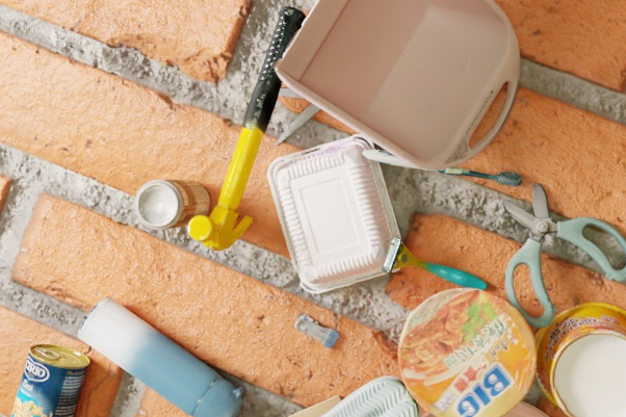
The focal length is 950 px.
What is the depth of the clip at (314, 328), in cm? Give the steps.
Edges: (296, 319), (336, 341)
Physical span parallel to the image plane: about 5.6 cm
Span in pixels = sqrt((336 - 296)^2 + (341 - 319)^2) = 46 px
Distance from the camera = focal length * physical span / span in pixels = 950 * 5.6 / 46 = 115.7 cm
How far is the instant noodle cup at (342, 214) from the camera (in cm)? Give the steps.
Edges: (317, 145), (358, 283)
Physical span parallel to the image plane: about 17.0 cm
Span in pixels = sqrt((358 - 317)^2 + (283 - 145)^2) = 144 px
Distance from the camera = focal length * physical span / span in pixels = 950 * 17.0 / 144 = 112.2 cm
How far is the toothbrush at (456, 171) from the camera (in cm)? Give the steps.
Edges: (363, 153), (522, 181)
Physical span parallel to the image plane: about 18.9 cm
Span in pixels = sqrt((522 - 363)^2 + (181 - 153)^2) = 161 px
Distance from the camera = focal length * physical span / span in pixels = 950 * 18.9 / 161 = 111.5 cm
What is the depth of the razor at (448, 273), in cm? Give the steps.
Edges: (390, 242), (486, 288)
Physical span parallel to the image plane: about 12.6 cm
Span in pixels = sqrt((486 - 390)^2 + (288 - 242)^2) = 106 px
Distance from the camera = focal length * physical span / span in pixels = 950 * 12.6 / 106 = 112.9 cm
